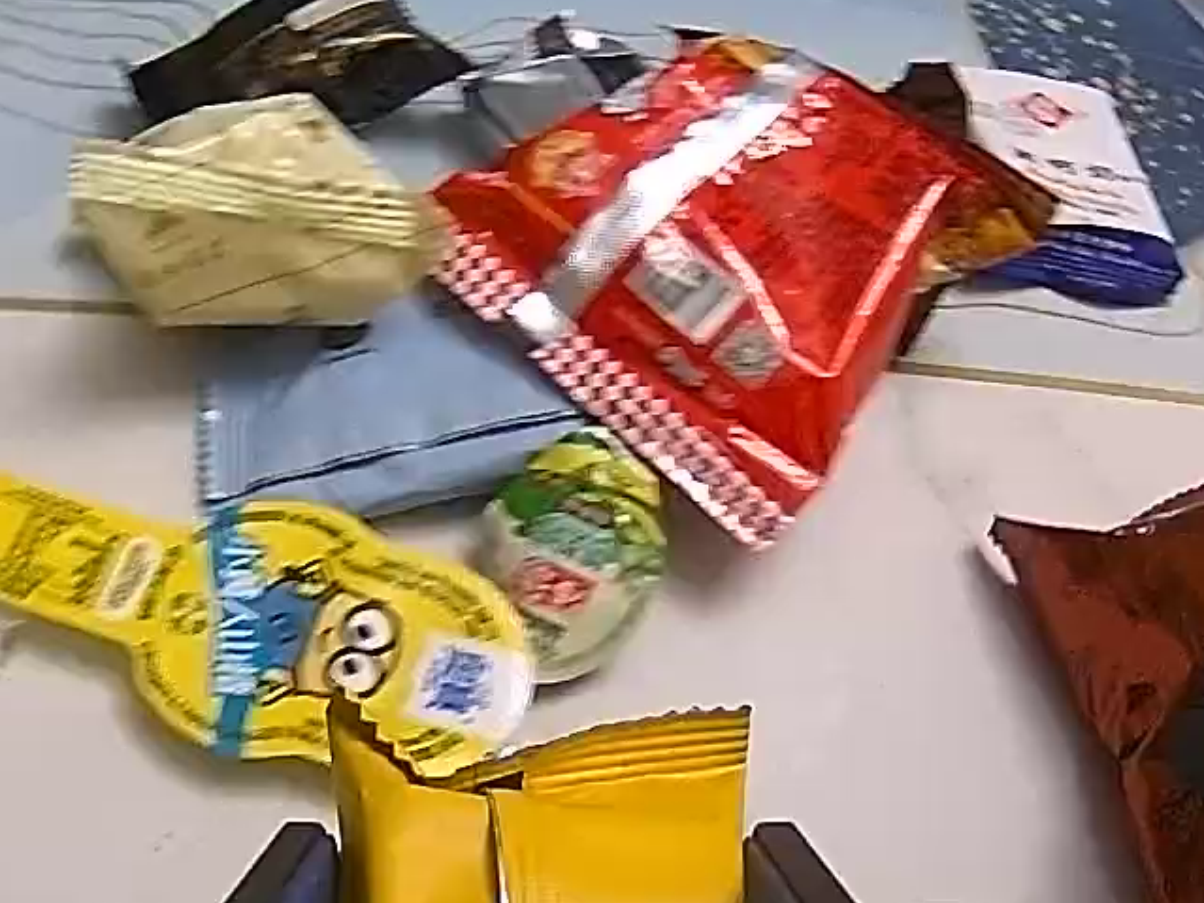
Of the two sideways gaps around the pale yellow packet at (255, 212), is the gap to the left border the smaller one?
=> yes
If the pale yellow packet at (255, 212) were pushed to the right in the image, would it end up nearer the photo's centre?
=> yes
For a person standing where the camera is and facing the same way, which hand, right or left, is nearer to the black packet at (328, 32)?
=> left
